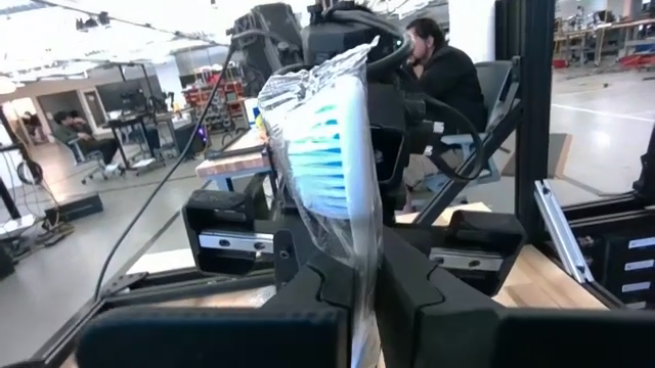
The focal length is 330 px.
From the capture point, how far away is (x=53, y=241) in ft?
10.796

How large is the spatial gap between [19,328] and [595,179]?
4.191 m

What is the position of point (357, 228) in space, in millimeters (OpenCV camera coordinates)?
(7, 10, 82)

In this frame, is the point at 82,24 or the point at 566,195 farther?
the point at 82,24

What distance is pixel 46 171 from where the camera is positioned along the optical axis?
12.907ft

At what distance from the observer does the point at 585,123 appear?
12.248 feet

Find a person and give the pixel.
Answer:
(442, 71)

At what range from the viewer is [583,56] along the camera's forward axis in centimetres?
470.1

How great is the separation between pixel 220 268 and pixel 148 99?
5.247 m

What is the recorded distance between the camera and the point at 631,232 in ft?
1.742

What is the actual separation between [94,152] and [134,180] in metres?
0.621

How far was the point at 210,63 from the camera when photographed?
4858mm

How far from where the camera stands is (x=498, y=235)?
175 millimetres

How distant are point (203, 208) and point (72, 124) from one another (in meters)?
5.393

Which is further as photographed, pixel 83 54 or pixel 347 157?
pixel 83 54

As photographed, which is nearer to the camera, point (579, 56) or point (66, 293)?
point (66, 293)

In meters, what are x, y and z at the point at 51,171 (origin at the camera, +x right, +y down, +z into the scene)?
(-3.387, -0.189, 3.994)

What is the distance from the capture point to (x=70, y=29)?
13.960 ft
